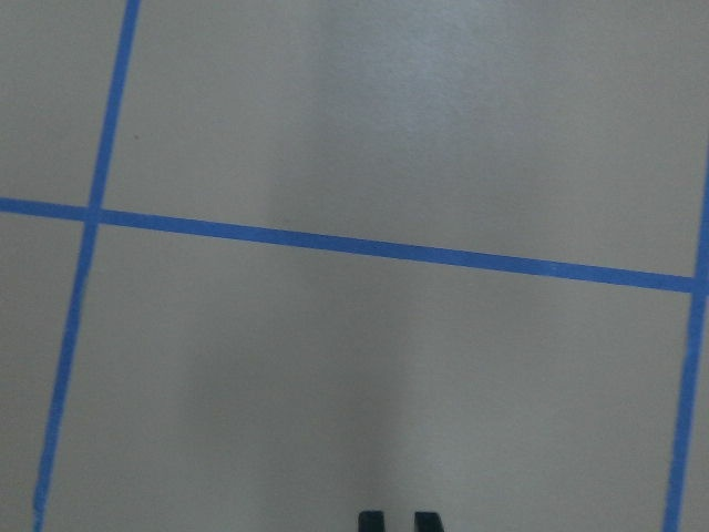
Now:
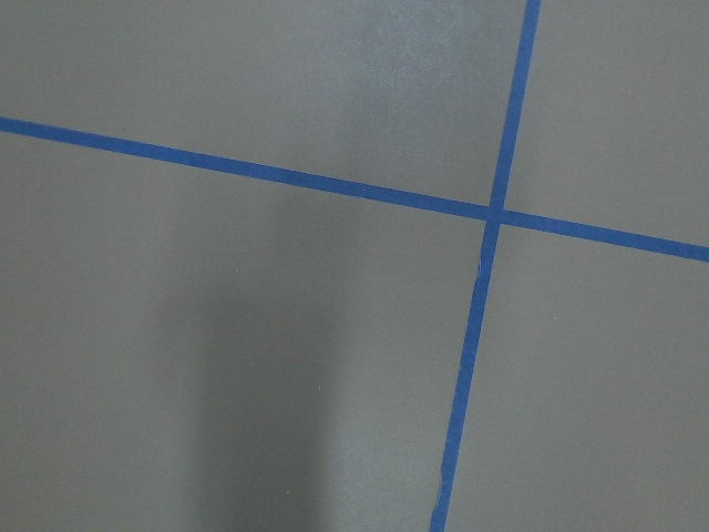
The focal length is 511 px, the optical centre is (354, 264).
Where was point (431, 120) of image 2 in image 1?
[618, 186]
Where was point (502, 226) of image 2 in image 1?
[707, 296]
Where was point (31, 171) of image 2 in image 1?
[191, 270]
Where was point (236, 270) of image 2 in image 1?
[419, 364]
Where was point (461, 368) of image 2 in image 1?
[676, 457]
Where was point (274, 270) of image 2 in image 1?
[460, 361]
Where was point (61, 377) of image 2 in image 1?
[239, 489]
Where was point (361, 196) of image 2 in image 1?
[549, 275]
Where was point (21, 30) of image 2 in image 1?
[169, 121]
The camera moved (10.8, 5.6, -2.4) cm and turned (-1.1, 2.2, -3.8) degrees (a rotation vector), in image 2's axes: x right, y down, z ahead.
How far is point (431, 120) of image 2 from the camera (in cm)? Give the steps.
Match in image 1: (618, 186)
Lens distortion: small
With the camera's turn undone = (618, 186) rotated by (1.1, -2.2, 3.8) degrees = (599, 194)
Parallax in x = 599 − 431 = 168 px
Pixels from centre = 599 − 354 = 245 px
Depth = (focal length × move right − pixels from centre × move ahead) ÷ parallax = (511 × 10.8 − 245 × (-2.4)) ÷ 168 = (5518.8 − (-588)) ÷ 168 = 6106.8 ÷ 168 = 36.4 cm
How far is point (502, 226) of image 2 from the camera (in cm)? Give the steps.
Match in image 1: (707, 296)
Lens distortion: small
With the camera's turn undone = (707, 296) rotated by (1.1, -2.2, 3.8) degrees = (676, 308)
Parallax in x = 676 − 502 = 174 px
Pixels from centre = 676 − 354 = 322 px
Depth = (focal length × move right − pixels from centre × move ahead) ÷ parallax = (511 × 10.8 − 322 × (-2.4)) ÷ 174 = (5518.8 − (-772.8)) ÷ 174 = 6291.6 ÷ 174 = 36.2 cm
